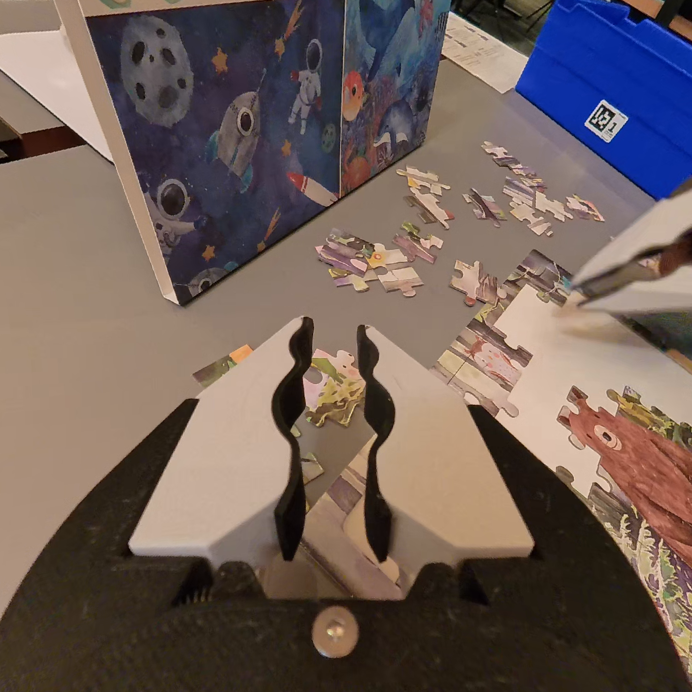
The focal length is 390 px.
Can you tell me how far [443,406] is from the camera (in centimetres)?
9.3

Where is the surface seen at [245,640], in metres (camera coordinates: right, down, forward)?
(-0.013, 0.037, 0.047)

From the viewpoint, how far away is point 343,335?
8.69 inches

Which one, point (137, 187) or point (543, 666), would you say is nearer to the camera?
point (543, 666)

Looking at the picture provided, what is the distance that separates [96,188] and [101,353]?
0.12 m

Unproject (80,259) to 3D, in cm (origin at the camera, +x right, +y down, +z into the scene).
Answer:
(-13.4, -4.3, 19.9)

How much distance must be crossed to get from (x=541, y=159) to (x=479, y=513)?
0.49 m

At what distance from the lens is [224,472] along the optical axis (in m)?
0.07

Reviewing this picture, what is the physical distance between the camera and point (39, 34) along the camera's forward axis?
11.58 inches

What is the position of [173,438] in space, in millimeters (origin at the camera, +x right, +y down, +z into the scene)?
(-37, 20, 83)

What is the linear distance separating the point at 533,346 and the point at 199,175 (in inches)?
8.73

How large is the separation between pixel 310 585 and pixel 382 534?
9.0 centimetres

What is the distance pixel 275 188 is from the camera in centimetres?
22.6

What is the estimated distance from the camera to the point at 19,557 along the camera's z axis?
12.5 cm

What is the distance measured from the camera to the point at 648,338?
1.013ft

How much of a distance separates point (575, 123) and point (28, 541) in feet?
2.19

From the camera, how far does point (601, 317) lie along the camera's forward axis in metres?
0.31

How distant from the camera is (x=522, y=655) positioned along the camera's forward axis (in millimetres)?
46

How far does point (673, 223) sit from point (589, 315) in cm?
9.7

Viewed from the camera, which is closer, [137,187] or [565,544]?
[565,544]
